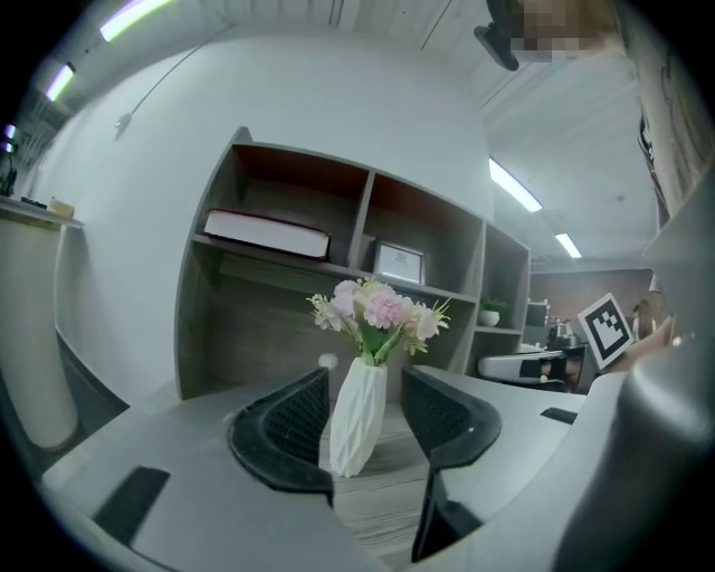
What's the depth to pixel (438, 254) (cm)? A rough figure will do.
51 cm

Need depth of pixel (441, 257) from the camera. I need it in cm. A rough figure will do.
51 cm

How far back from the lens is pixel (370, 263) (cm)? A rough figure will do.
46 cm

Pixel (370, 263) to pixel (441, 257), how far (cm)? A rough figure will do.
25 cm

